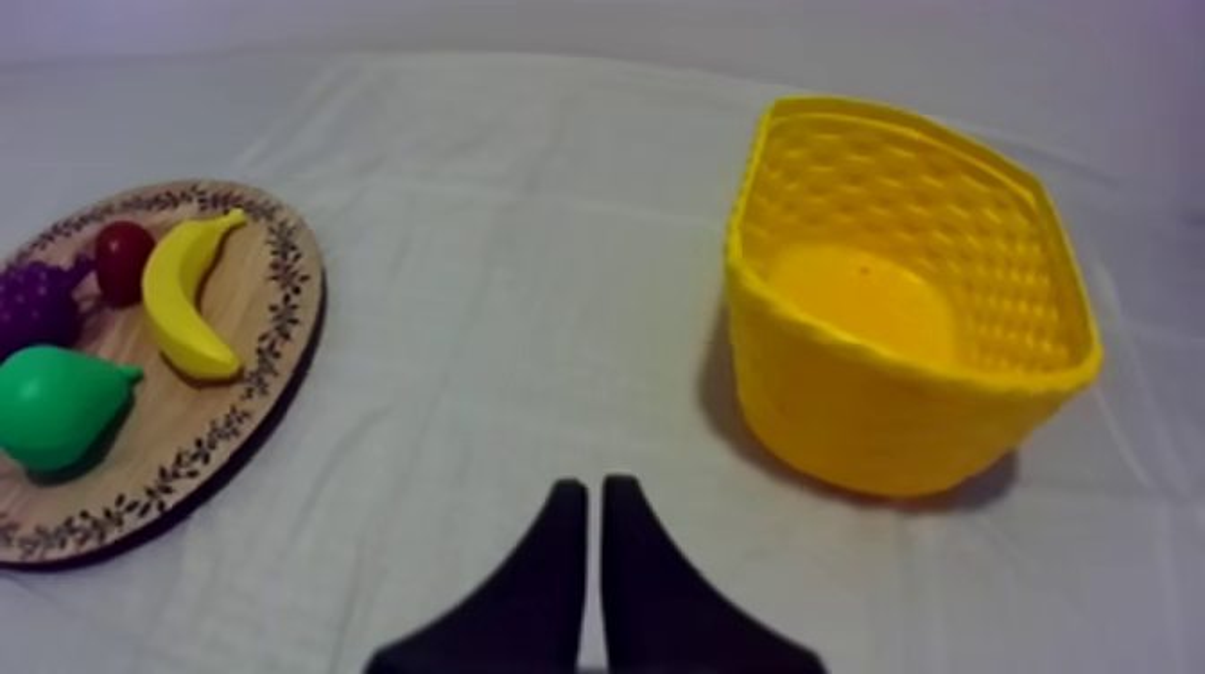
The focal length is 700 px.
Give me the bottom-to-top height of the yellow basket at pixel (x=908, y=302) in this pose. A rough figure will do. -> ~4 inches.
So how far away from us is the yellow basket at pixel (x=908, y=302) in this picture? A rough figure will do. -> ~17 inches.
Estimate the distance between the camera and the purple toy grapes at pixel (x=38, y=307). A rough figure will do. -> ~12 inches.
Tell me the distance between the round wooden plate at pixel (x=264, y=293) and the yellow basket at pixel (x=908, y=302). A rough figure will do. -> ~16 inches.
